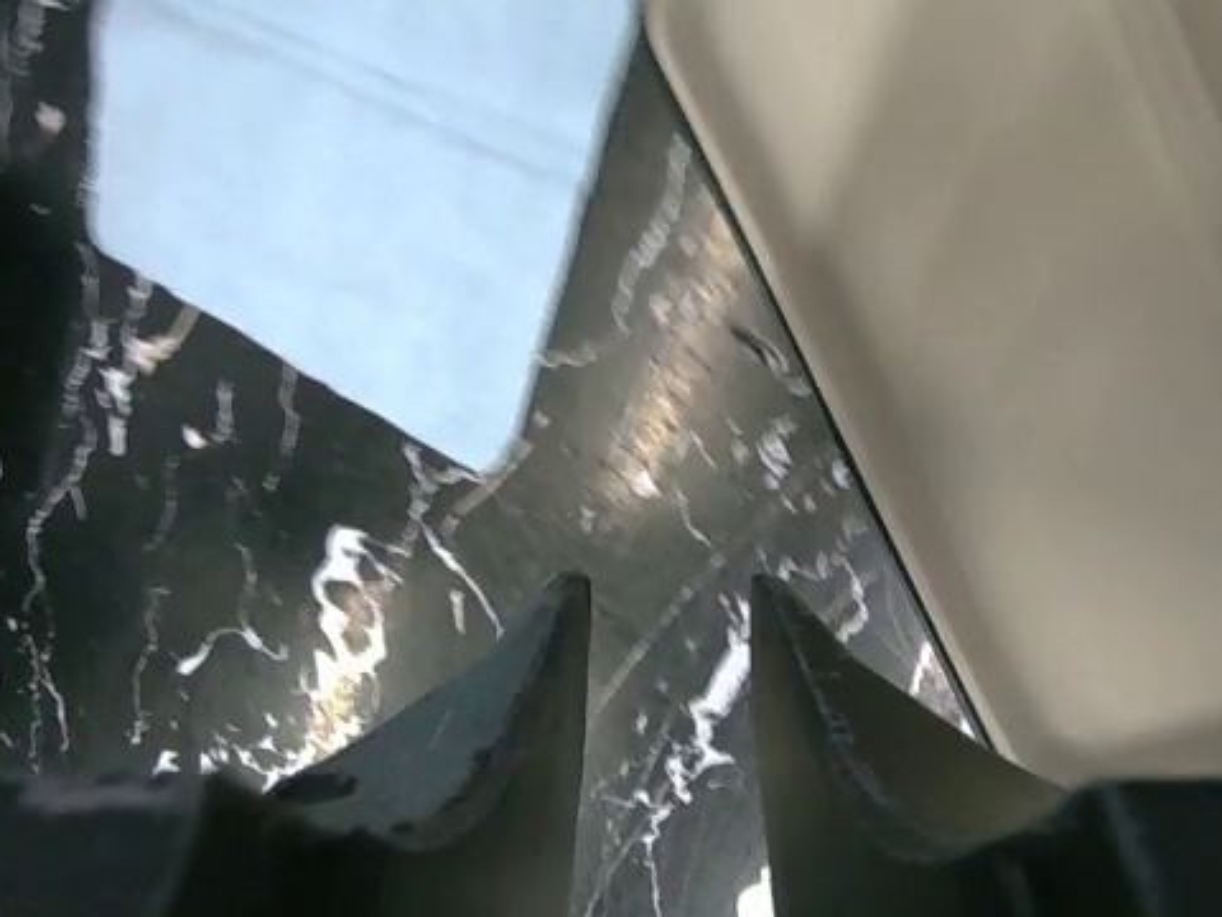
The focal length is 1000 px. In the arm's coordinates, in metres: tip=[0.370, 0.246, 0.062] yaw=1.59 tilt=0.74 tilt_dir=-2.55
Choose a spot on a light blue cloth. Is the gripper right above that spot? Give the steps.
Light blue cloth: at (367, 26)
Going straight down, the gripper lands at: (788, 454)
Gap right in the image ≈ -0.092 m
Gap up in the image ≈ 0.083 m
Image right, in the arm's axes = (cos(yaw), sin(yaw)) = (cos(1.59), sin(1.59)) = (-0.019, 1.000)
Image up, in the arm's axes = (-sin(yaw), cos(yaw)) = (-1.000, -0.019)
Move = gap right × image right + gap up × image up = -0.092 × (-0.019, 1.000) + 0.083 × (-1.000, -0.019) = (-0.081, -0.094) m
New position = tip + move = (0.370, 0.246) + (-0.081, -0.094) = (0.289, 0.152) m
Distance to move = √((-0.081)² + (-0.094)²) = 0.124 m
Lined up (within 0.02 m)? 0.124 ≥ 0.02, so no
